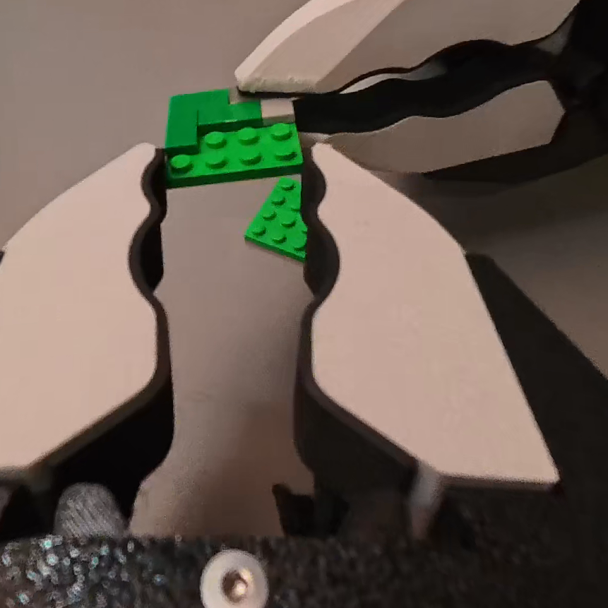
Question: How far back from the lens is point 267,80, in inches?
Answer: 5.3

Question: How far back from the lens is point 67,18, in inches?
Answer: 11.3

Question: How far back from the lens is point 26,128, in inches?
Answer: 9.4

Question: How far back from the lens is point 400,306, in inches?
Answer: 3.5

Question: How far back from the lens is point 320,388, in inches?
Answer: 3.0

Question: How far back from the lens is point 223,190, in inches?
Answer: 8.7

